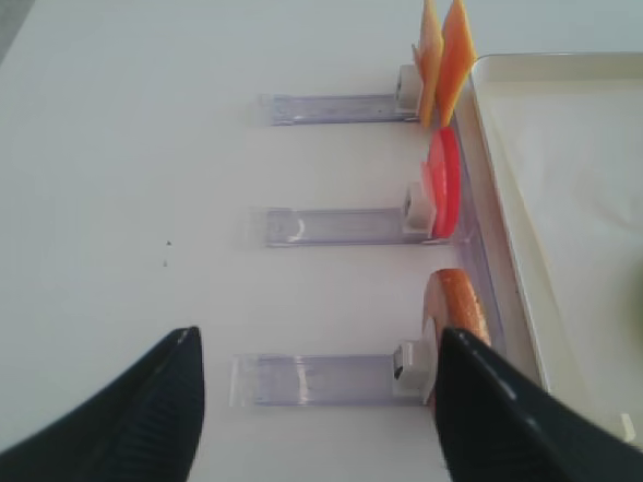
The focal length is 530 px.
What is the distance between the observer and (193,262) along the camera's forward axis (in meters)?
0.411

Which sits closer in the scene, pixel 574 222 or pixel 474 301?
pixel 474 301

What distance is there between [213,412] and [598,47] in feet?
1.638

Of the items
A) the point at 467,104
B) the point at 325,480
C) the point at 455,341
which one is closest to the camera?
the point at 455,341

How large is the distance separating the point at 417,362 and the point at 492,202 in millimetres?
179

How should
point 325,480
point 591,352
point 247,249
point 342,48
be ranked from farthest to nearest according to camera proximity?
point 342,48 > point 247,249 > point 591,352 > point 325,480

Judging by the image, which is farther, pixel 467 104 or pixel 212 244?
pixel 467 104

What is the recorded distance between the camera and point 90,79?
20.78 inches

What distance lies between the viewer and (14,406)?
350mm

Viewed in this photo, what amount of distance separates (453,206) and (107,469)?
320 mm

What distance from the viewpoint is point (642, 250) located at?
414mm

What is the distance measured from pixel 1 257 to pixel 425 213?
1.065ft

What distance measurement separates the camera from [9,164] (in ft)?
1.528

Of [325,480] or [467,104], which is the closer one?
[325,480]

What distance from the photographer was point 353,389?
356 millimetres

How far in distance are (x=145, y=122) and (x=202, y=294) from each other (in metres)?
0.194

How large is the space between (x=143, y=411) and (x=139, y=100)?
480mm

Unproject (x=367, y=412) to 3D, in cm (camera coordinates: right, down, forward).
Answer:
(2.9, 11.0, 34.8)

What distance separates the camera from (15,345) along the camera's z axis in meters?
0.374

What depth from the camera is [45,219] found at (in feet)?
1.422

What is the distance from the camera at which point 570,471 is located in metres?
0.067

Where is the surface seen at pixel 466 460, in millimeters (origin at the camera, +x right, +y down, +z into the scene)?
(27, 40, 101)

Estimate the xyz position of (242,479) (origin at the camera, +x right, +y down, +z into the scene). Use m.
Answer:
(-0.047, 0.142, 0.327)
